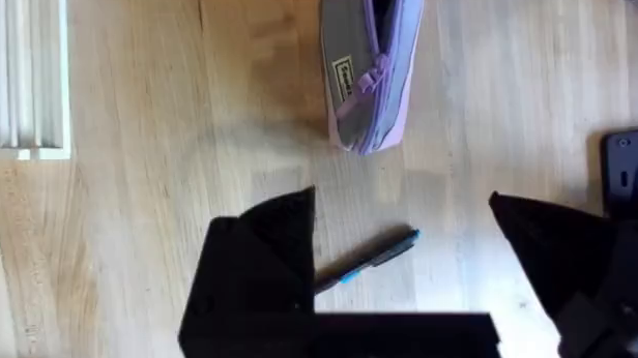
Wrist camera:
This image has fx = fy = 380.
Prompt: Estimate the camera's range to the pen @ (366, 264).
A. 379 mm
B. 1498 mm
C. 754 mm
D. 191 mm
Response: A.

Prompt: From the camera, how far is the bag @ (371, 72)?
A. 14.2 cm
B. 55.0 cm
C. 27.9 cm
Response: C.

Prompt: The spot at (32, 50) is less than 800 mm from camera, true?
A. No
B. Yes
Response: B.

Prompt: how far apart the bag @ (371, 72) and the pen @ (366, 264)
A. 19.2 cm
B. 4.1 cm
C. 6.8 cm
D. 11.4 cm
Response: A.

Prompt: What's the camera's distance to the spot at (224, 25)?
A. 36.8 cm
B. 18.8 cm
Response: A.

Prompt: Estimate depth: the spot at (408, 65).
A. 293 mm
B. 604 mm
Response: A.

